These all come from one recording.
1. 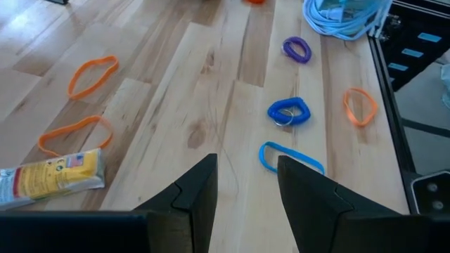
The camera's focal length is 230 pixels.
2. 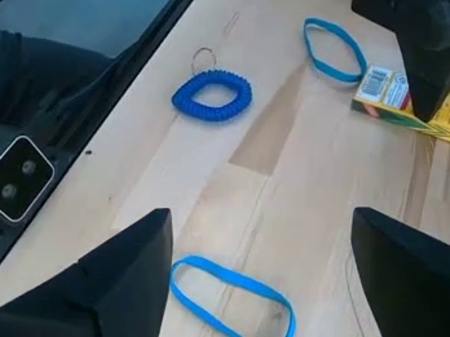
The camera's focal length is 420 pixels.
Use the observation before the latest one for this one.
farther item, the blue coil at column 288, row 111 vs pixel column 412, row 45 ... Pixel column 412, row 45
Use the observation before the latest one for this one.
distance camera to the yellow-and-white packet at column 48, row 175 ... 7.6 inches
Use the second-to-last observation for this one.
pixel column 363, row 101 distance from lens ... 13.0 inches
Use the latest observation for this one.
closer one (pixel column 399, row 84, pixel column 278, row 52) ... Pixel column 399, row 84
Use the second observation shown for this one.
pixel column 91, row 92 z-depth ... 12.6 inches
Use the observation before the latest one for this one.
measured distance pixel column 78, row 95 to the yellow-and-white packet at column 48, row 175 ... 4.3 inches
